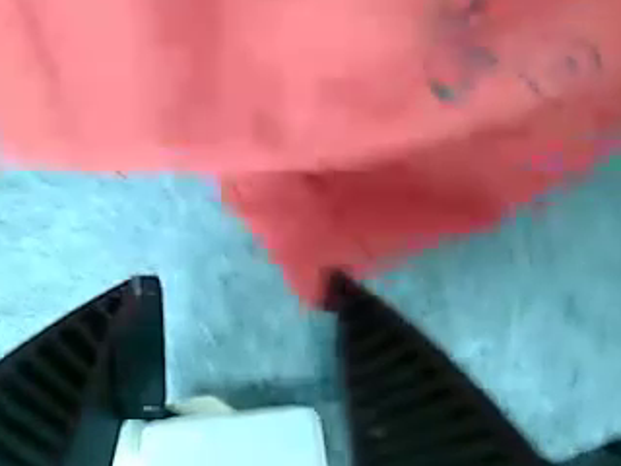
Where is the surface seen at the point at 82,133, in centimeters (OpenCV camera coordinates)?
(-4.7, -2.0, 17.8)

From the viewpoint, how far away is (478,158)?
0.618ft

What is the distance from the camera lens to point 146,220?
7.72 inches

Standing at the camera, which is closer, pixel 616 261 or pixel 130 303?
pixel 130 303

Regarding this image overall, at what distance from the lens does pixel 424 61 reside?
163 millimetres

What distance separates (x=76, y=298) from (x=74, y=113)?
5.2 centimetres

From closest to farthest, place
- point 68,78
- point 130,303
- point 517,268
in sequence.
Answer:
point 130,303
point 68,78
point 517,268

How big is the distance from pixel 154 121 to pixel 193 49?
0.060 feet

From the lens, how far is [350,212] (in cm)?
18.5

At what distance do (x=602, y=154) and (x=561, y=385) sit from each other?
0.062 meters

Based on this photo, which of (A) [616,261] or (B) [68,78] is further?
(A) [616,261]

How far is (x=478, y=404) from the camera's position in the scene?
4.15 inches

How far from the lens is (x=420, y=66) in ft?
0.536

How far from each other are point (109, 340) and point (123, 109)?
0.070 m

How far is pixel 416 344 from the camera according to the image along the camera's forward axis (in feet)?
0.382

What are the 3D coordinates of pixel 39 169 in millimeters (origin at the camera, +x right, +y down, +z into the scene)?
(-58, -13, 185)

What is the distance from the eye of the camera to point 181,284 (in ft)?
0.681

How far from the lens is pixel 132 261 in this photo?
0.202m

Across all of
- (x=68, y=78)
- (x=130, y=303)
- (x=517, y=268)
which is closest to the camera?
(x=130, y=303)

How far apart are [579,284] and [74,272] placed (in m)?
0.115

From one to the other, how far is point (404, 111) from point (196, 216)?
0.182 ft

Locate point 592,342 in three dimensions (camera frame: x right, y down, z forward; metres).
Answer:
(0.065, 0.025, 0.220)
